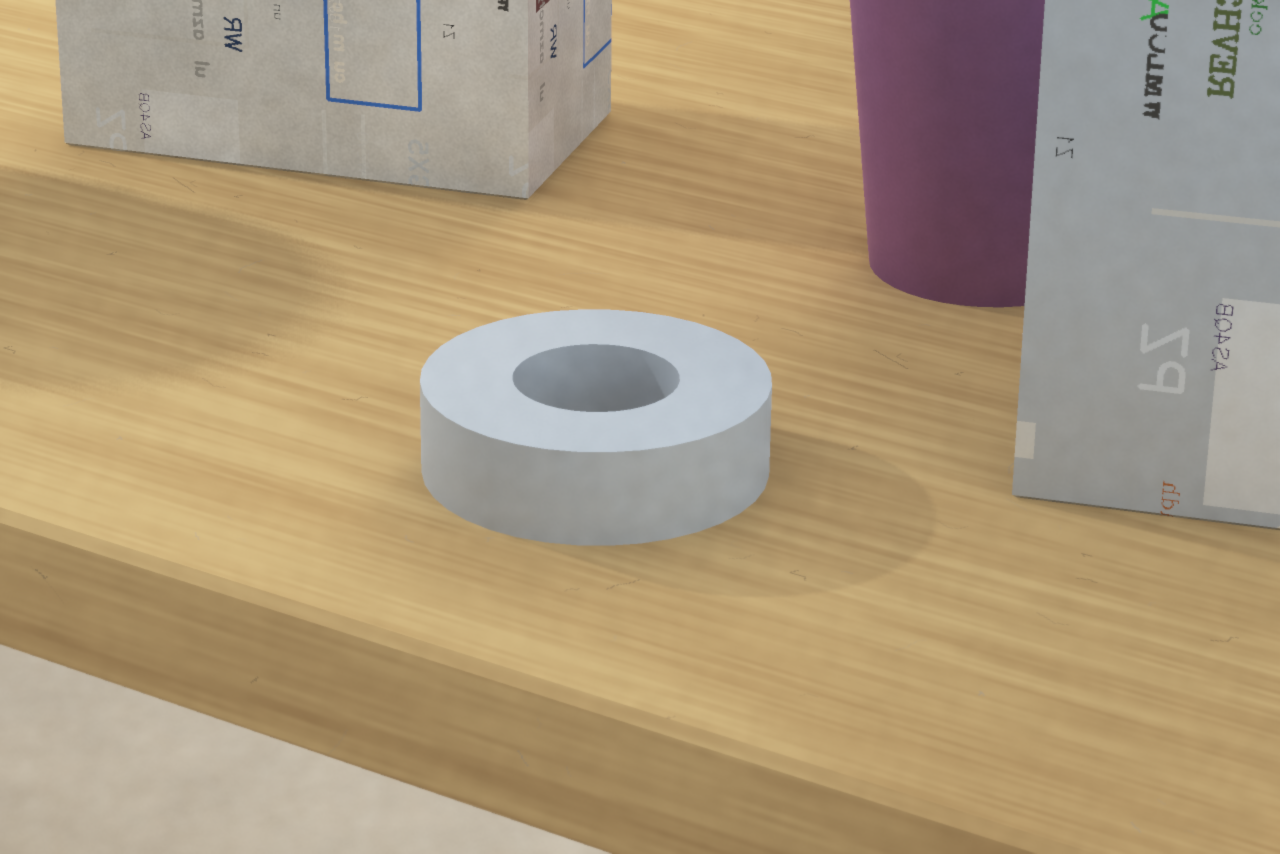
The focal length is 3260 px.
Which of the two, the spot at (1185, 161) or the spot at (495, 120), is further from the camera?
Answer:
spot at (495, 120)
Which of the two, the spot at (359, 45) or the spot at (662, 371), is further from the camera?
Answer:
spot at (359, 45)
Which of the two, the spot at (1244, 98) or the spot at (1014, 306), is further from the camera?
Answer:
spot at (1014, 306)
